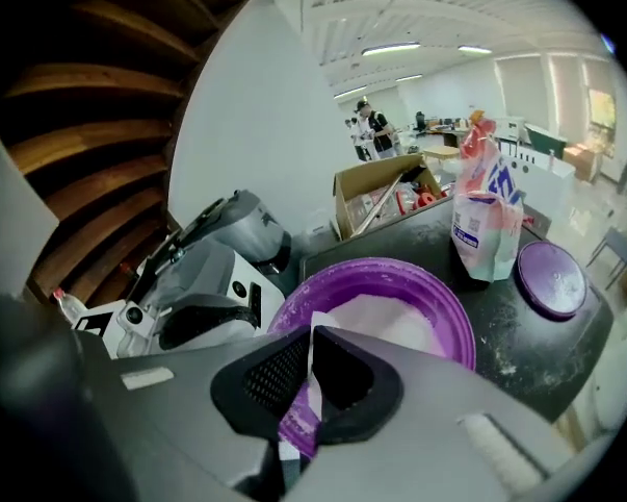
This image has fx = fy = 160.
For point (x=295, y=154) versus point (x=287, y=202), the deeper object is point (x=287, y=202).
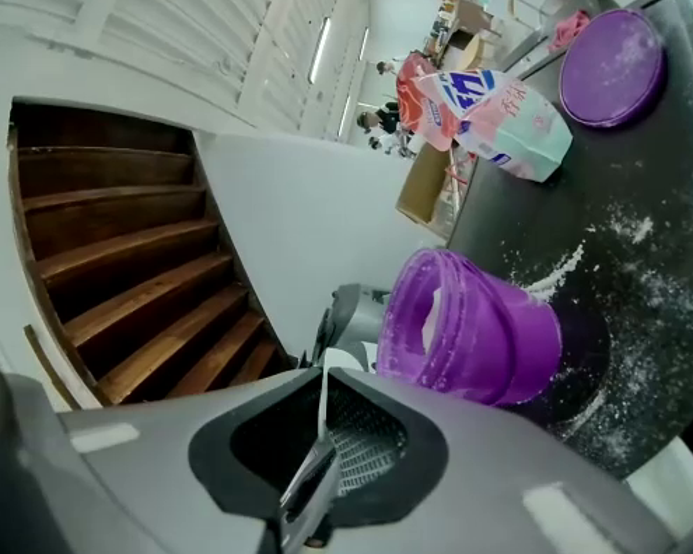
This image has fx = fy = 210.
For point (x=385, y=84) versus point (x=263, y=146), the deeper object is point (x=385, y=84).
